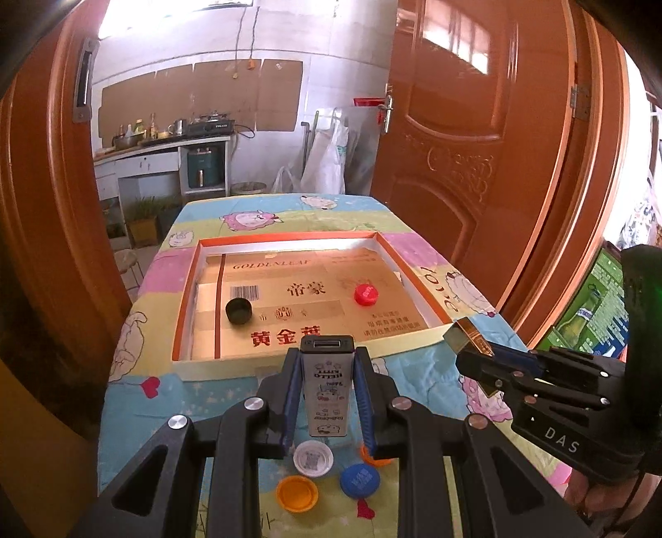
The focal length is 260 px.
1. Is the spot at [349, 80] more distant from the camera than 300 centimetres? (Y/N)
N
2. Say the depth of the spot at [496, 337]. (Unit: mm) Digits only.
300
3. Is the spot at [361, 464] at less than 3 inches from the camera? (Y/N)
N
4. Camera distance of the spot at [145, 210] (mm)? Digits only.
1499
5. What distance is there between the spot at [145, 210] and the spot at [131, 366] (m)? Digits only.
1.893
